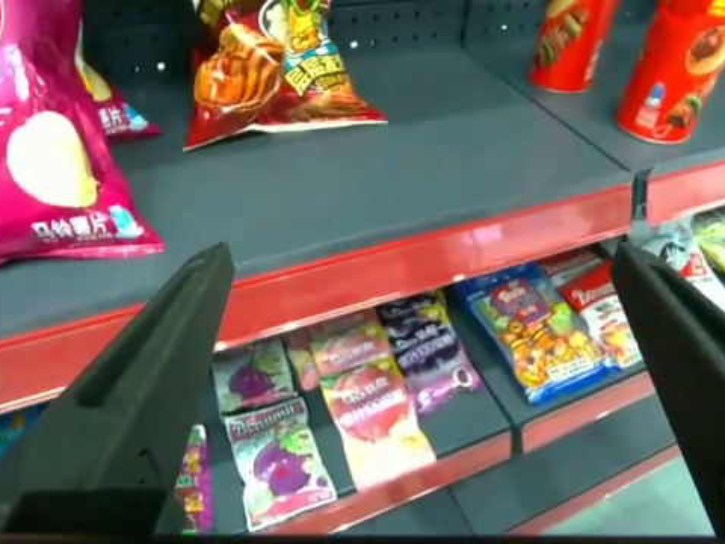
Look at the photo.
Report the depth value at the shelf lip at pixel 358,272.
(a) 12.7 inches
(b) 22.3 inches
a
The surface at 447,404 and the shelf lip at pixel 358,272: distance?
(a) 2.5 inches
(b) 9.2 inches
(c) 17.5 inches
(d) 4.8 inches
c
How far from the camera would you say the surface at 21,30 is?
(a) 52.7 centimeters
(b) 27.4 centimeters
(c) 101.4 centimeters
b
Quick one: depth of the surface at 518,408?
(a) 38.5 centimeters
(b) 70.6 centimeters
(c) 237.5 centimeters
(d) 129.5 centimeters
b
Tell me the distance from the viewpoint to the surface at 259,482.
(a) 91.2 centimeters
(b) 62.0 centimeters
b
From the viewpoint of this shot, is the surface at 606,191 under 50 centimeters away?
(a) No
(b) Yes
b
